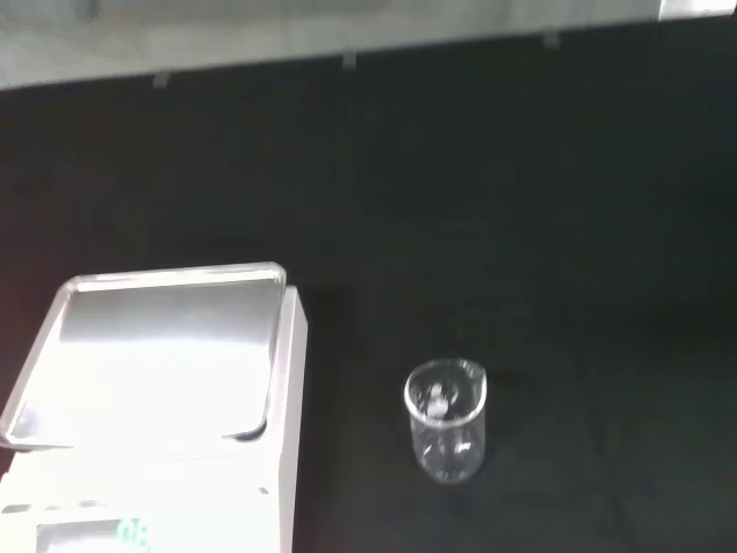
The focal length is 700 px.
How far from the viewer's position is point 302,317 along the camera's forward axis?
22.99 inches

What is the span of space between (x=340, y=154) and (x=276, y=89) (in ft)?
0.60

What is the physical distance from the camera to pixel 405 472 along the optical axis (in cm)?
50.5

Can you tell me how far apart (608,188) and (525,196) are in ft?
0.27

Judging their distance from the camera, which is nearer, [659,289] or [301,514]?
[301,514]

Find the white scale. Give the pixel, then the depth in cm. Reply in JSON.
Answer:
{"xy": [161, 381], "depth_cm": 49.6}

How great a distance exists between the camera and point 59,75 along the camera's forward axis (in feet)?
3.31

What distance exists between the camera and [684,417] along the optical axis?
513 millimetres

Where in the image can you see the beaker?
(446, 421)

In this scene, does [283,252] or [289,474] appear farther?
[283,252]

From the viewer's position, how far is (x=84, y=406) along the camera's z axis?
1.606 feet

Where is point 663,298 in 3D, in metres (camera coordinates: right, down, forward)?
(0.244, 0.018, 0.593)

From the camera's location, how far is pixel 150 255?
0.71 m

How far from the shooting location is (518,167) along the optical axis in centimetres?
74.1

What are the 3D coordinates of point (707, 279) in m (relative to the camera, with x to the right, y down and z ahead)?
(0.285, 0.002, 0.604)

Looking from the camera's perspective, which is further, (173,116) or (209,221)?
(173,116)

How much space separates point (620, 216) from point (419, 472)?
328 millimetres

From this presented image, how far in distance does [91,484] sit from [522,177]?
19.30 inches

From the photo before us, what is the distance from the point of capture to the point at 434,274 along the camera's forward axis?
2.108 ft
